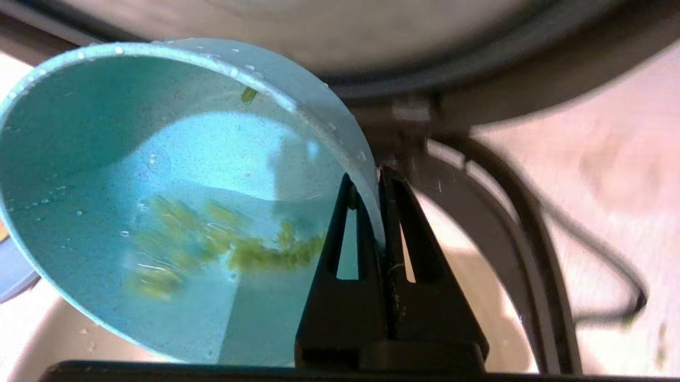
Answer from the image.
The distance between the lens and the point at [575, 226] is fourteen inches.
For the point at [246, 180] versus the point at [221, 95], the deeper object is the point at [246, 180].
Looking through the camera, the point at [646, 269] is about twelve inches away.
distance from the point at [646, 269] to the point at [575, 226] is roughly three inches
